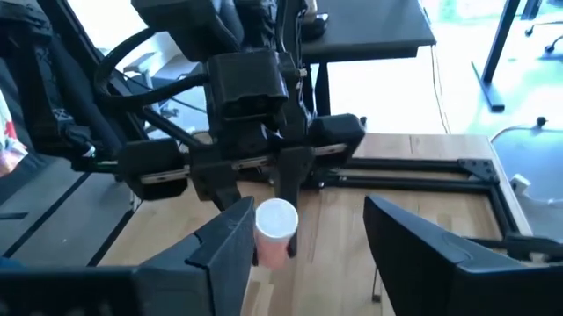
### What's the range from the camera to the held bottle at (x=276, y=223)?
~171 millimeters.

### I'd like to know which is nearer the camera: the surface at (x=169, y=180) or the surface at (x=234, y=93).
The surface at (x=234, y=93).

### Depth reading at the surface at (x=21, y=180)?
~2138 millimeters.

